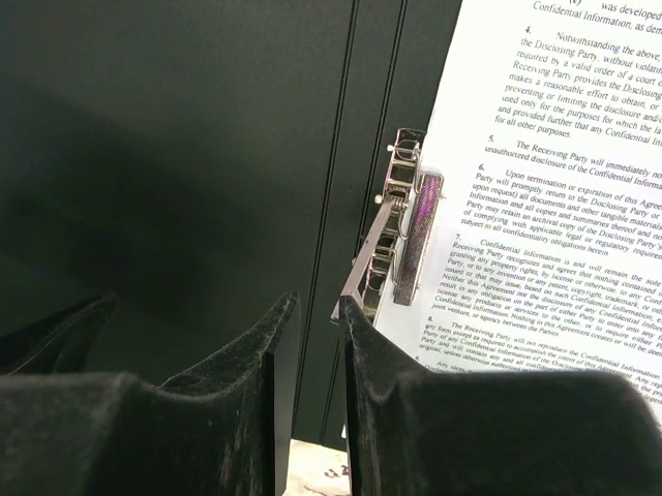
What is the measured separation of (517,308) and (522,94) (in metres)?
0.10

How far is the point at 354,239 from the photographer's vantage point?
0.672 feet

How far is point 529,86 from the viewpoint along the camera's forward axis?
6.56 inches

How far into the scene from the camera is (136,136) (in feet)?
0.66

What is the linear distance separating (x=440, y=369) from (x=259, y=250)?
0.390 ft

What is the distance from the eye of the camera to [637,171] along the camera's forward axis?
17.4cm

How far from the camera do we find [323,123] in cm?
18.6

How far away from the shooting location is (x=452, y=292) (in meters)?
0.21

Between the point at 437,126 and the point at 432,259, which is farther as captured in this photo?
the point at 432,259

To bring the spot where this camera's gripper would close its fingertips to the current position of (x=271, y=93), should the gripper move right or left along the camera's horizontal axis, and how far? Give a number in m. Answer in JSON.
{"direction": "left", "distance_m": 0.023}

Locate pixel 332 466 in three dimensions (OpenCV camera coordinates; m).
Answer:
(-0.001, 0.145, 0.270)

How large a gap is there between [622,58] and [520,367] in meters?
0.15

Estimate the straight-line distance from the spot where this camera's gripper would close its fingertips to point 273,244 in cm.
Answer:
7.2

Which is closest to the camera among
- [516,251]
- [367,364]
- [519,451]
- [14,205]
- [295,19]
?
[519,451]

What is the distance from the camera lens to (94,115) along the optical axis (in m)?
0.20

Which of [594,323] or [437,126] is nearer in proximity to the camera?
[437,126]

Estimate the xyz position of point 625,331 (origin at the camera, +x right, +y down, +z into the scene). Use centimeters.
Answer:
(14.7, 4.1, 20.3)

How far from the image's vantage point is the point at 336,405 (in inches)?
9.76

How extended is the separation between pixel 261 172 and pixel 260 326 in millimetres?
109

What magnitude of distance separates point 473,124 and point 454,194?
0.104 ft

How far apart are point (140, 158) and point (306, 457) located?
0.21m

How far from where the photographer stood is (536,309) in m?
0.20

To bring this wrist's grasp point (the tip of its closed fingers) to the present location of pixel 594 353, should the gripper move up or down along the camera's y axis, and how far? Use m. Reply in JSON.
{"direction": "down", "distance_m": 0.035}

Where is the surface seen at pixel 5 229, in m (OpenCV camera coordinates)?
(-0.193, -0.012, 0.235)

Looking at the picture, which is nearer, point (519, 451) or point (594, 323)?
point (519, 451)

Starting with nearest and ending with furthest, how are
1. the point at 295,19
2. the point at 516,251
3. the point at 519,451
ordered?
the point at 519,451 → the point at 295,19 → the point at 516,251

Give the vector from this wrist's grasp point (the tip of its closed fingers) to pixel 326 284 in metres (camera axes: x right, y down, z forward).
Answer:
(0.002, -0.002, 0.068)
